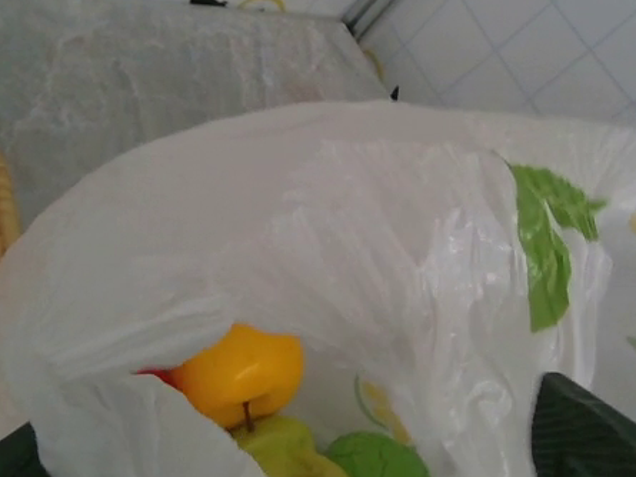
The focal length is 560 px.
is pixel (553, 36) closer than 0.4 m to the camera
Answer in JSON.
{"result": false}
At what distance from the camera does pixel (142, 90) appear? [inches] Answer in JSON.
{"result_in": 17.7}
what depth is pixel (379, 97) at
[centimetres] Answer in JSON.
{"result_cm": 66.9}
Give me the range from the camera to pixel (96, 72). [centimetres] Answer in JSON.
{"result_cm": 43.0}
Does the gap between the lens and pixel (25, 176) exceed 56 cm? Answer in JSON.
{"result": false}
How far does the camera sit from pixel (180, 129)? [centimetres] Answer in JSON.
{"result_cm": 45.4}
